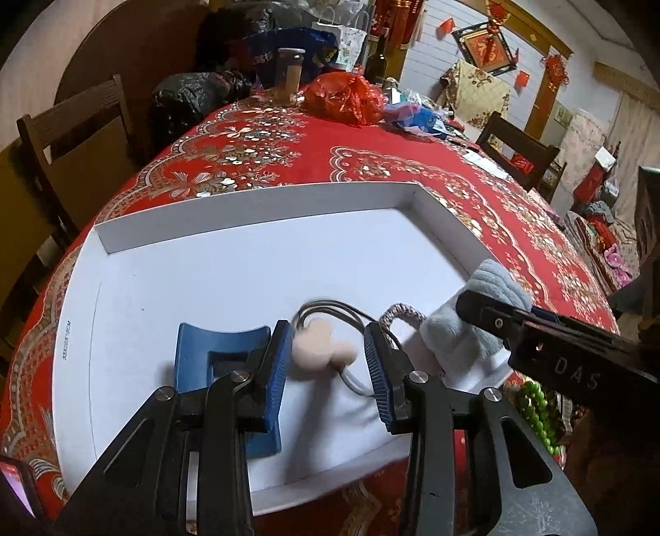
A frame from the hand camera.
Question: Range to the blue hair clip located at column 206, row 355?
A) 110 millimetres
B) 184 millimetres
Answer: A

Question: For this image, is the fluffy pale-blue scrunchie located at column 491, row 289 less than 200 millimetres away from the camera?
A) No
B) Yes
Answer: B

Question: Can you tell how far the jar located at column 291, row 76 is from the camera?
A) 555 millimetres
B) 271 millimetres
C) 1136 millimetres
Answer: A

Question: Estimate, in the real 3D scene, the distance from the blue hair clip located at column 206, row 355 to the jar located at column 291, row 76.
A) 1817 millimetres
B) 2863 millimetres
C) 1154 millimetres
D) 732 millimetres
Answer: D

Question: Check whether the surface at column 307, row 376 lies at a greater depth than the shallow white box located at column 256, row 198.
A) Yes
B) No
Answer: B

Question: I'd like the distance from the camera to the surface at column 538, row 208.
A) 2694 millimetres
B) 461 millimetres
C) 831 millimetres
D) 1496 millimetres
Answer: B

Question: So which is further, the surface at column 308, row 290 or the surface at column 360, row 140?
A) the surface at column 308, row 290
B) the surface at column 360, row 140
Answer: B

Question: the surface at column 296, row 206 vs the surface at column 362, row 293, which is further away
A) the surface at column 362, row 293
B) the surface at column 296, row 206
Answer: B

